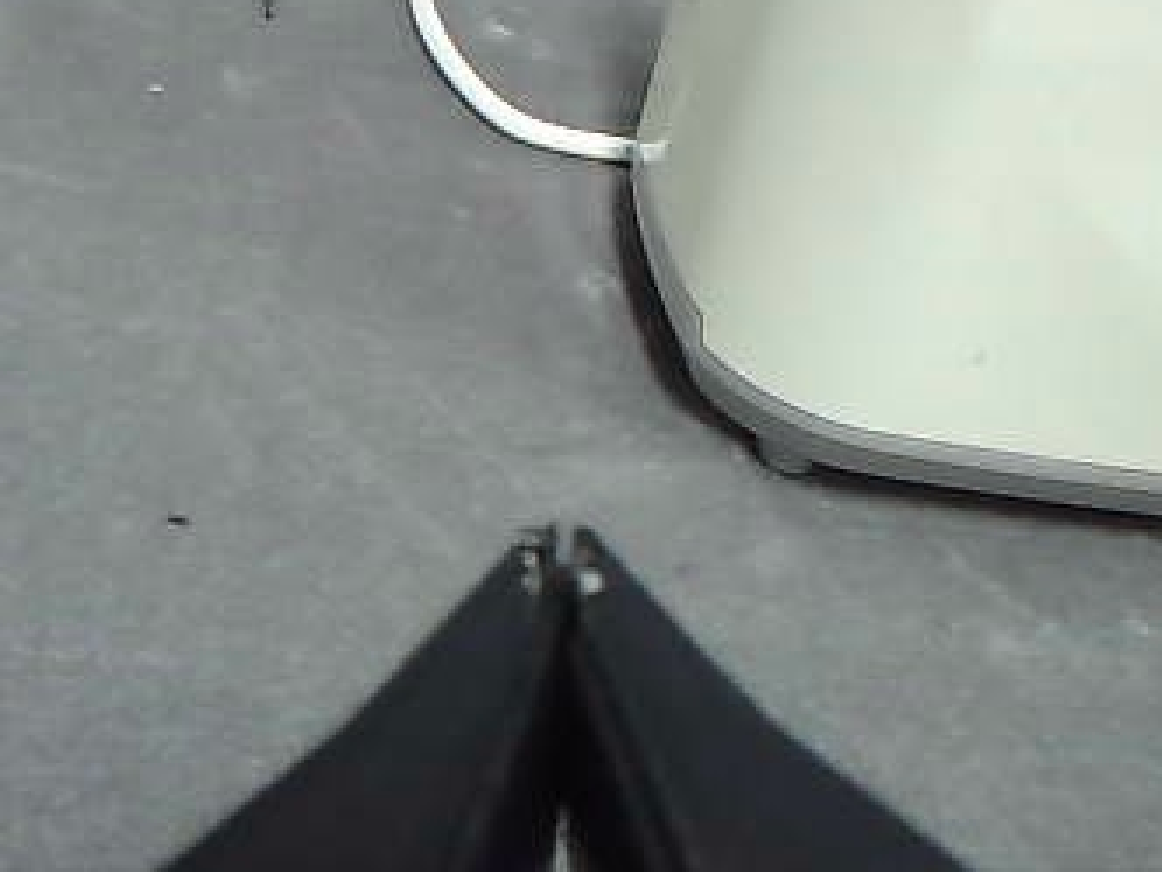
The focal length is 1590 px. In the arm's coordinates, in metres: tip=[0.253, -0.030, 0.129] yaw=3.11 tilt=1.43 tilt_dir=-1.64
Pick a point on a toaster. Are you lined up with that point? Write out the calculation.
Toaster: at (1149, 103)
Spot straight below the gripper: below the picture
Gap right in the picture ≈ 0.114 m
Gap up in the picture ≈ 0.170 m
Picture right, in the arm's axes = (cos(yaw), sin(yaw)) = (cos(3.11), sin(3.11)) = (-1.000, 0.032)
Picture up, in the arm's axes = (-sin(yaw), cos(yaw)) = (-0.032, -1.000)
Move = gap right · picture right + gap up · picture up = 0.114 · (-1.000, 0.032) + 0.170 · (-0.032, -1.000) = (-0.119, -0.166) m
Target = tip + move = (0.253, -0.030) + (-0.119, -0.166) = (0.134, -0.196) m
Length of the move = √((-0.119)² + (-0.166)²) = 0.204 m
Lined up (within 0.02 m)? 0.204 ≥ 0.02, so no
